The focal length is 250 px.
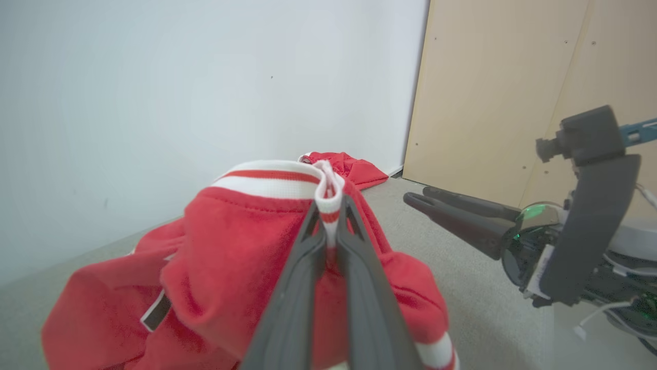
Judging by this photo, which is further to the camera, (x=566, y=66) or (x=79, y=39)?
(x=566, y=66)

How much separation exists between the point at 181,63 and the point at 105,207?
0.302m

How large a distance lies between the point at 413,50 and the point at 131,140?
3.744 ft

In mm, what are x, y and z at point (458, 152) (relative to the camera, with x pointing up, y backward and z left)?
(180, -1030, -547)

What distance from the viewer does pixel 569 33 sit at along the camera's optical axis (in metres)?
0.644

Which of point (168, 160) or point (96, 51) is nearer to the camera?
point (96, 51)

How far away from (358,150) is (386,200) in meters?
0.582

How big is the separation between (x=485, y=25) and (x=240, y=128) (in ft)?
2.847

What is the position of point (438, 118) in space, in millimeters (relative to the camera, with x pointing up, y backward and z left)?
(327, -1051, -471)

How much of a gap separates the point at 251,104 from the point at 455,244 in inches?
20.91

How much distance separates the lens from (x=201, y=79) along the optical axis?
0.492 m

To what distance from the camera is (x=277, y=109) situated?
2.158ft

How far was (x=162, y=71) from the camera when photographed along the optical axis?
0.438m

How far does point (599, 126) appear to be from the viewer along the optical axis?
0.130 metres

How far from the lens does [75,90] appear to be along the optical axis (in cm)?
35.5

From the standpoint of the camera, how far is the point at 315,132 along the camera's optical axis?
791 mm

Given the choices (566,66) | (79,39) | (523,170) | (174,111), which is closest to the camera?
(79,39)

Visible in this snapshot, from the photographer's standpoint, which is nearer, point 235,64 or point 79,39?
point 79,39

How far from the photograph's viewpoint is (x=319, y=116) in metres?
0.778

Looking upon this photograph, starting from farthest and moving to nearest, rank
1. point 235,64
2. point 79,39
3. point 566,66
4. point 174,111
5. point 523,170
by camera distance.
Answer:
point 523,170
point 566,66
point 235,64
point 174,111
point 79,39

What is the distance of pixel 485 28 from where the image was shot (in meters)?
0.801

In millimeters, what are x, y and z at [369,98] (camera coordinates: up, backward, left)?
(374, -951, -158)

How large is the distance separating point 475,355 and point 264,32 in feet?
2.234
